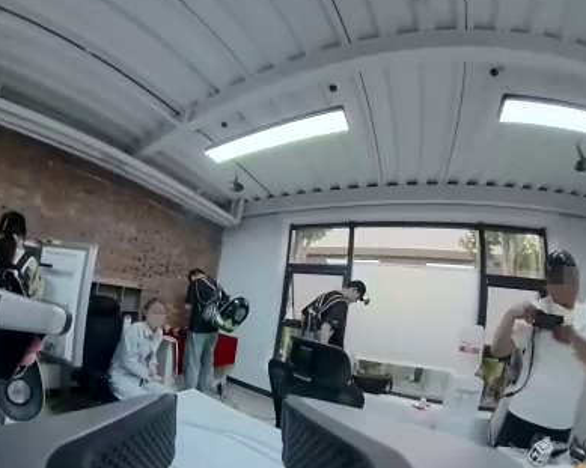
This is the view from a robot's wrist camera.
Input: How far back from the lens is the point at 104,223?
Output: 1.99 meters
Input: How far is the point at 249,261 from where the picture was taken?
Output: 3.61 meters
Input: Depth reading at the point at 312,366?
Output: 0.88 meters
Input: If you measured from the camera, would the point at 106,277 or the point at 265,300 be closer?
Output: the point at 106,277
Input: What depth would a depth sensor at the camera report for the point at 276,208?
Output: 3.52 meters
